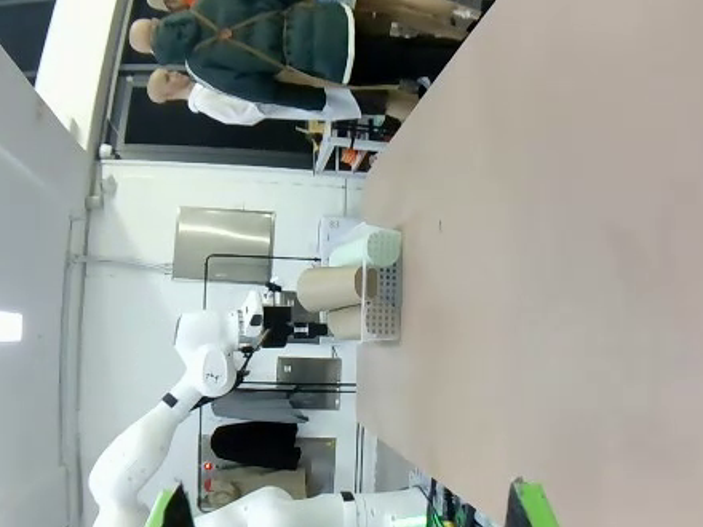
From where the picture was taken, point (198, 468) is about 4.17 m away.
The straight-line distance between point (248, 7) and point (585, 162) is 2.03 m.
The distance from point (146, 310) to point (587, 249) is 4.28 m.
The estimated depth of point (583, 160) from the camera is 0.46 m.
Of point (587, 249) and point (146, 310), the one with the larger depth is point (146, 310).
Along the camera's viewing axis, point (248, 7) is 2.15 m out.
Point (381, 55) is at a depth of 2.23 m.
